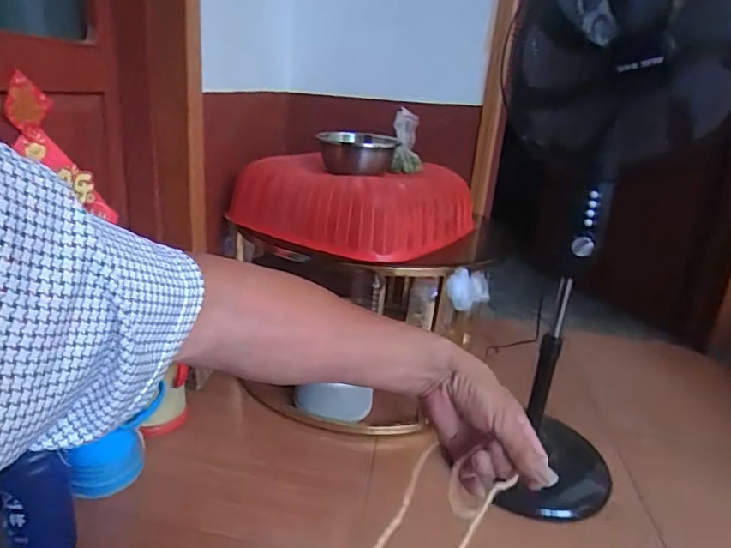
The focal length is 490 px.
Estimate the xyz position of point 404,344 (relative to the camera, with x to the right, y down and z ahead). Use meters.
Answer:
(0.035, 0.064, 0.459)

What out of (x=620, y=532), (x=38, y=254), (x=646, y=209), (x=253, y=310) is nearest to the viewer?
(x=38, y=254)

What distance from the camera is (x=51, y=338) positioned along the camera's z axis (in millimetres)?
222

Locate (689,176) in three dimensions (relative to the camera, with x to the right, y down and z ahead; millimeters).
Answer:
(1146, -349, 1817)

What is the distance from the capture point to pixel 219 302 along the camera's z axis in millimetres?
367

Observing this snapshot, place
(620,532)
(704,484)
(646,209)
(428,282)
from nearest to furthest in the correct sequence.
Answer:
(620,532)
(704,484)
(428,282)
(646,209)

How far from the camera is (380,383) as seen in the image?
46.7cm

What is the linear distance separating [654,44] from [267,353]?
2.556 feet

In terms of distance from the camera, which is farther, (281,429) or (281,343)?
(281,429)

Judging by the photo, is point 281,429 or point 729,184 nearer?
point 281,429

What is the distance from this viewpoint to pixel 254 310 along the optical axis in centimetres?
37.5

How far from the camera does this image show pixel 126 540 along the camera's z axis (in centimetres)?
90.4

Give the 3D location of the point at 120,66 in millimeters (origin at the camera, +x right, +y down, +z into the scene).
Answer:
(-585, -494, 1117)

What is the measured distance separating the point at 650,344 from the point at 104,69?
72.36 inches

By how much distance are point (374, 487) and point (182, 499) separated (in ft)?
1.315

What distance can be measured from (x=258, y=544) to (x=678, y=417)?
1177 millimetres

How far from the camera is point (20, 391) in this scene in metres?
0.213

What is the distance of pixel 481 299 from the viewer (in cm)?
118.0

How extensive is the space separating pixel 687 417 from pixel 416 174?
100.2cm

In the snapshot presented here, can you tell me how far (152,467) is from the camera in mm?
1066

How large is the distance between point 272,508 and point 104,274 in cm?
90.2

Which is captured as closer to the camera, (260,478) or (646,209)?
(260,478)

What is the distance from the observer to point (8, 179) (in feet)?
0.653
